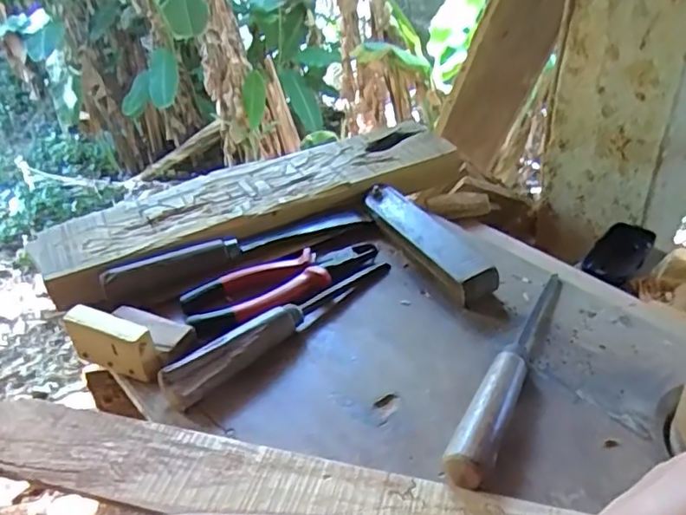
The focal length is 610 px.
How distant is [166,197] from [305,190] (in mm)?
151

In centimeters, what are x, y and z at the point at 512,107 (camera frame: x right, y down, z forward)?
(28.0, -24.7, 100.7)

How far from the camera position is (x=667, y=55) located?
640 mm

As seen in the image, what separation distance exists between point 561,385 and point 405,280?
172mm

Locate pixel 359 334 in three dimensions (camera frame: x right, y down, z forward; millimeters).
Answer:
(13, 64, 511)

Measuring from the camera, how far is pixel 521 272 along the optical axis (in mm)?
559

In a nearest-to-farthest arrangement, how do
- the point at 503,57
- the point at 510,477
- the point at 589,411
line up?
the point at 510,477, the point at 589,411, the point at 503,57

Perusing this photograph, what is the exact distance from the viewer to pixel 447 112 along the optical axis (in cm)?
95.5

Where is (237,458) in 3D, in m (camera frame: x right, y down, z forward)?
(-0.071, 0.135, 0.409)

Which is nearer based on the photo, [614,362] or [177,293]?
[614,362]

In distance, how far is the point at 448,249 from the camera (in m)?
0.556

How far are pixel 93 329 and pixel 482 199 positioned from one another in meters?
0.425

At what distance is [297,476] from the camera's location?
0.395m

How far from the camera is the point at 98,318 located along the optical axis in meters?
0.483

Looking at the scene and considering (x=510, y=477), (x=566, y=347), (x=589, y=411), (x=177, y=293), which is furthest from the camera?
(x=177, y=293)

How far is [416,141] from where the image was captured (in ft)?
2.392

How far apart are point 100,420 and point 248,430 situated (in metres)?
0.109

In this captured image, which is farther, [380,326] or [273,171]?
[273,171]

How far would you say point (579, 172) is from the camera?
2.585 ft

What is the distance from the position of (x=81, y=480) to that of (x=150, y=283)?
0.199 metres

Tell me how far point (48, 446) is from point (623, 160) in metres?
0.664

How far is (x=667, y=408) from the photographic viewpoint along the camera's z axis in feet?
1.384
